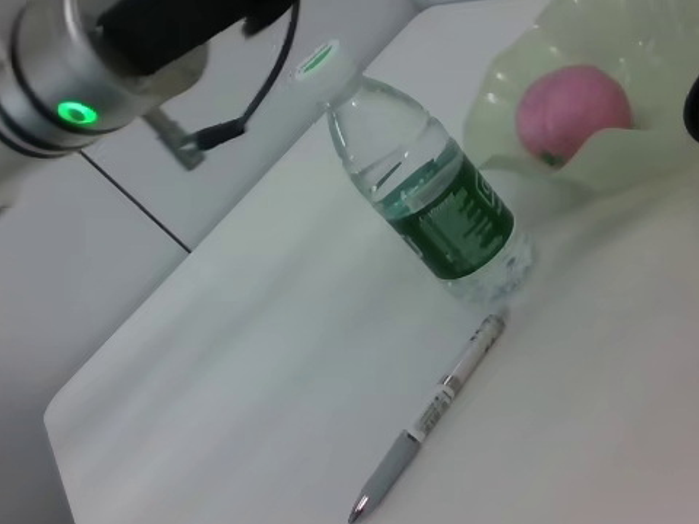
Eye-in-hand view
Q1. Say how far the surface at (x=353, y=447) is from the surface at (x=578, y=304). I need it in m.
A1. 0.154

Q2. Between the surface at (x=605, y=514) and the surface at (x=115, y=463), which is further from where the shot was taken?
A2. surface at (x=115, y=463)

Q3. From the camera's point of view, which is nearer: the surface at (x=277, y=408) or the surface at (x=578, y=304)?
A3. surface at (x=578, y=304)

Q4. From the camera, how far is the surface at (x=568, y=481)? I need it in m.
A4. 0.406

Q5. I'd like the distance from the camera to the surface at (x=277, y=373). I need it in m.
A5. 0.640

Q6. Checking: how far is the surface at (x=353, y=447) from my camera right now? I need it in m.
A6. 0.522

